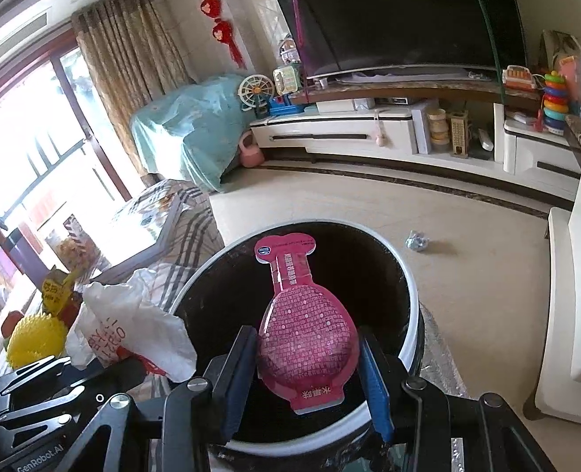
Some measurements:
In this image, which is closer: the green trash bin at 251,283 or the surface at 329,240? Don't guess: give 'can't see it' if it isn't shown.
can't see it
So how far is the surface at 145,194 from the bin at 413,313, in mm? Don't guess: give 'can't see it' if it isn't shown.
710 mm
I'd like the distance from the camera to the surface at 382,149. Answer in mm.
1225 mm
